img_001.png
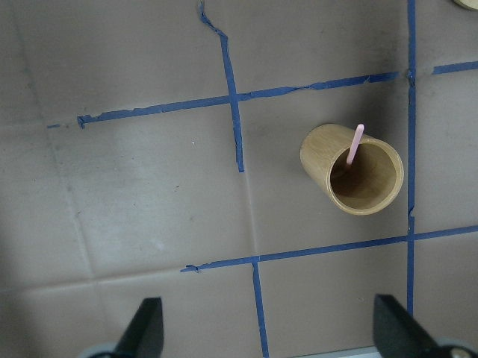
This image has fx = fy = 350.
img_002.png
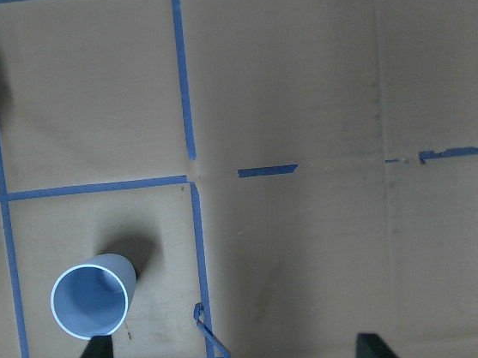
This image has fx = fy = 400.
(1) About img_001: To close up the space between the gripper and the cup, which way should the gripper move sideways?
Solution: Right.
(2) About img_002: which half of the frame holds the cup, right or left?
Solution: Left.
